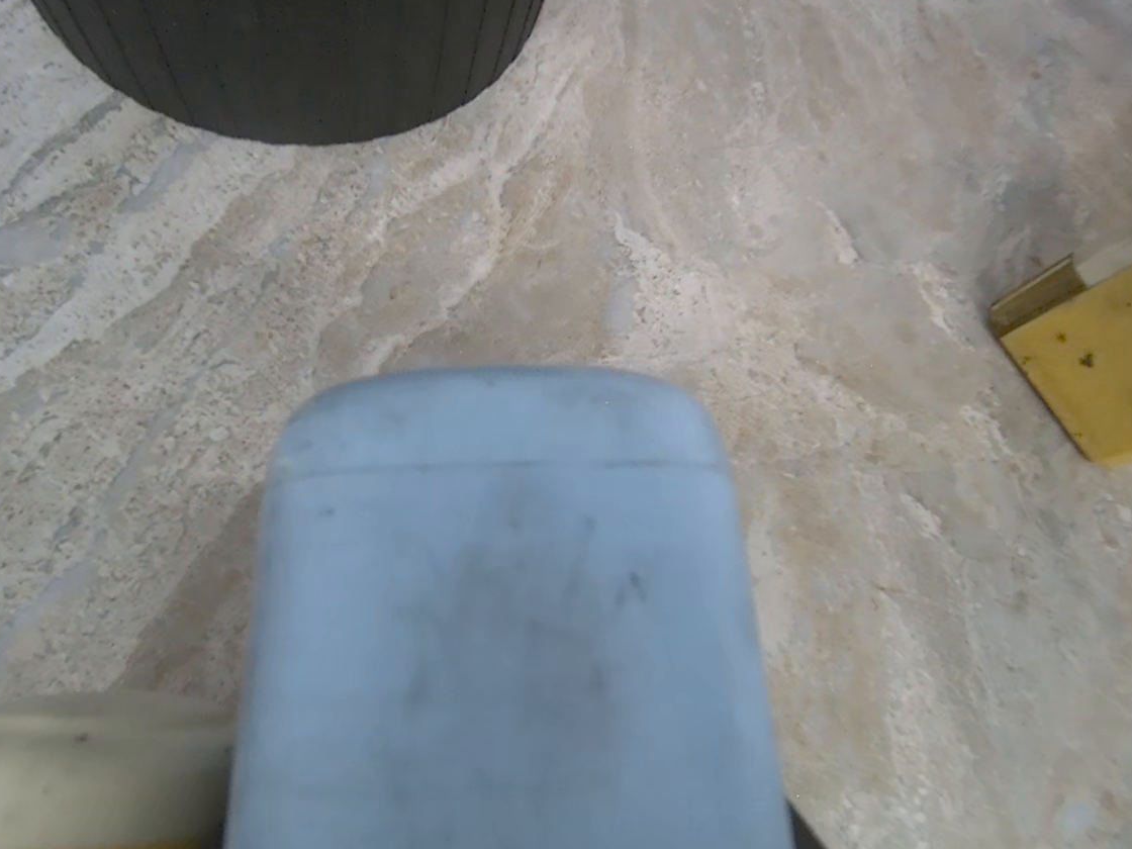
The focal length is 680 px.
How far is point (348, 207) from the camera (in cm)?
21.2
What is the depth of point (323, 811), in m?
0.060
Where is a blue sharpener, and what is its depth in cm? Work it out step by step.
Position in the image: (500, 605)
Edges: (249, 672), (763, 672)
Size in pixels = 763 - 249 = 514 px
Actual size: about 5.1 cm
Depth = focal length * actual size / size in pixels = 680 * 5.1 / 514 = 6.7 cm
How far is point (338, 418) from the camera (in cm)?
7.7
